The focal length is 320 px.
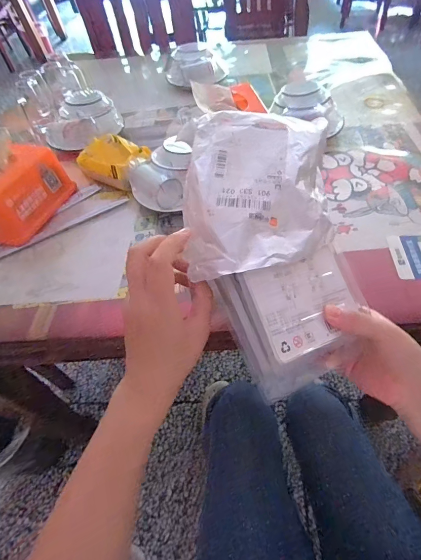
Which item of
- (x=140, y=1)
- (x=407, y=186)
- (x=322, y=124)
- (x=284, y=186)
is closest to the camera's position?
(x=284, y=186)

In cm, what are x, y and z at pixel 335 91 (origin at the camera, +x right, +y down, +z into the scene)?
(30.5, -45.8, 72.3)

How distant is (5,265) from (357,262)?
526 millimetres

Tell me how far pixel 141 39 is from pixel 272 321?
3.730ft

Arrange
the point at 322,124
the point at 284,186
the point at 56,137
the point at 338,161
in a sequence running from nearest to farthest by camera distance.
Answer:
the point at 284,186
the point at 322,124
the point at 338,161
the point at 56,137

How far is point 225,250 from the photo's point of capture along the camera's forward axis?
285mm

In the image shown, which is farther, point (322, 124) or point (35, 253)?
point (35, 253)

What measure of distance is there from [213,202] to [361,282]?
0.261m

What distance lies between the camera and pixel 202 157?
1.030 ft

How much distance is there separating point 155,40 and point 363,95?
2.343ft

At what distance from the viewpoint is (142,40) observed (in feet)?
3.351

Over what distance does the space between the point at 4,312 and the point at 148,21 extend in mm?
1011

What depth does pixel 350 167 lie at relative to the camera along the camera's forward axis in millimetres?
559

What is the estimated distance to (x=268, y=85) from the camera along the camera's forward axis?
775 millimetres

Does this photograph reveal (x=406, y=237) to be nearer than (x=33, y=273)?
Yes

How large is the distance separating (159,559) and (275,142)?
40.1 centimetres

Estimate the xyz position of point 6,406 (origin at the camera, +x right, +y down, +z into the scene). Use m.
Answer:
(-0.448, 0.278, 0.808)

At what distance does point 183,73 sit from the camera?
768 mm

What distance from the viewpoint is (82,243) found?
1.767ft

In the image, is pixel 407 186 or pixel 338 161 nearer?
pixel 407 186

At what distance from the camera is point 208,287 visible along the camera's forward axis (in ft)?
1.022

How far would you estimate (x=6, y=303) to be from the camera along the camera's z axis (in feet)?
1.603

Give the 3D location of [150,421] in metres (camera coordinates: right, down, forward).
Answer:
(-0.051, 0.123, 0.306)
